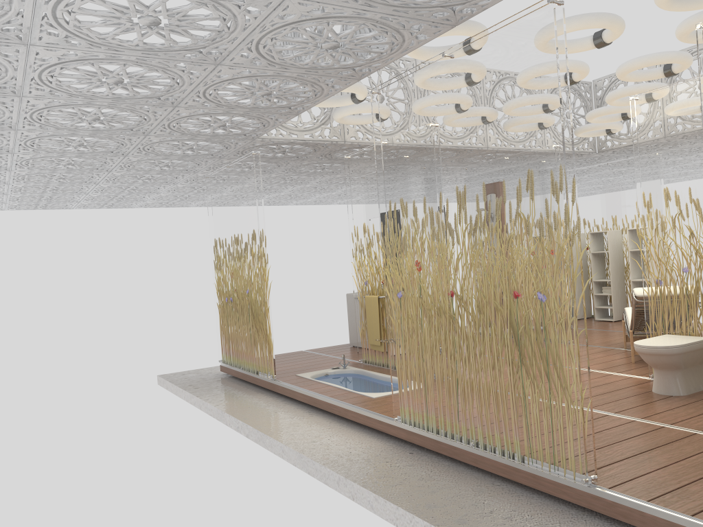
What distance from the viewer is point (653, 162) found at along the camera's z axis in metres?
5.43

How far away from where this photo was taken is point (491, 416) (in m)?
3.81

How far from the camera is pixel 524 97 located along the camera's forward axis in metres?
3.41

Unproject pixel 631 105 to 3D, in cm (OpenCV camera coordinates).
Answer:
(256, -145, 558)

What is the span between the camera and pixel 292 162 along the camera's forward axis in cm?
894

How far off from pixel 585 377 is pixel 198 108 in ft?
13.5

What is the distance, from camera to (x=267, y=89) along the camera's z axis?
5179 mm

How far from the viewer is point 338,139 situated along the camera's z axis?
306 inches

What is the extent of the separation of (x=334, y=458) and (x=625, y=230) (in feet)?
24.0

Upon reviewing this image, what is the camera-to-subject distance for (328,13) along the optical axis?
3.69 metres

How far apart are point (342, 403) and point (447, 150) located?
8.57 feet

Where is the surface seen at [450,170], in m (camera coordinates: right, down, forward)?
(0.65, -0.61, 4.00)

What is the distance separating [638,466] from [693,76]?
24.4 feet

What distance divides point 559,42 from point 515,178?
756 millimetres

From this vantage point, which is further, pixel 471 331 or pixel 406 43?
pixel 406 43

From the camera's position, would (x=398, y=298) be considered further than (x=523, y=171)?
Yes

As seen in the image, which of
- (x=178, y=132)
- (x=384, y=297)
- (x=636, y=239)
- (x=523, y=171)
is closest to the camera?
(x=523, y=171)

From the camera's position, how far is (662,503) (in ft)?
9.72

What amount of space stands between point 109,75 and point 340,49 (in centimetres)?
175

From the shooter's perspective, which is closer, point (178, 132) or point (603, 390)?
point (603, 390)

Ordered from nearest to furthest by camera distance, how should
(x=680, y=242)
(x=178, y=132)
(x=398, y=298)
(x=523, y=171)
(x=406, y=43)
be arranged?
(x=523, y=171), (x=406, y=43), (x=398, y=298), (x=680, y=242), (x=178, y=132)

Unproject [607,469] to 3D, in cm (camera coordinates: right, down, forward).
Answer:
(146, 117, 346)

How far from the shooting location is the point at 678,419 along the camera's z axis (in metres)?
4.31
